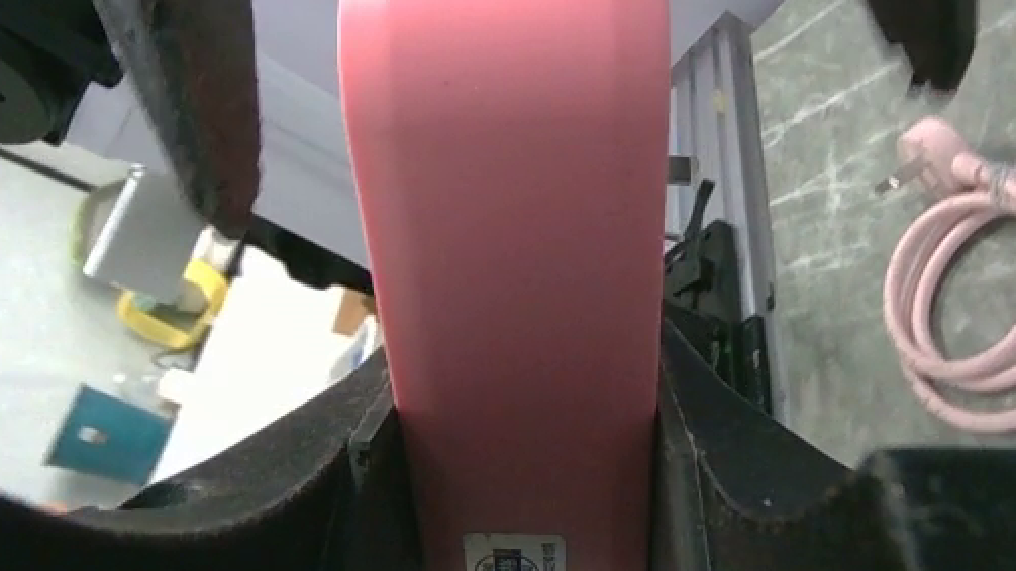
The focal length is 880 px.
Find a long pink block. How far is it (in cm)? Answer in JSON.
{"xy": [505, 15], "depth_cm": 7.9}
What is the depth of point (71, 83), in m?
0.327
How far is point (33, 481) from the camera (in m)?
2.480
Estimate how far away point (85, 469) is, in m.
2.495
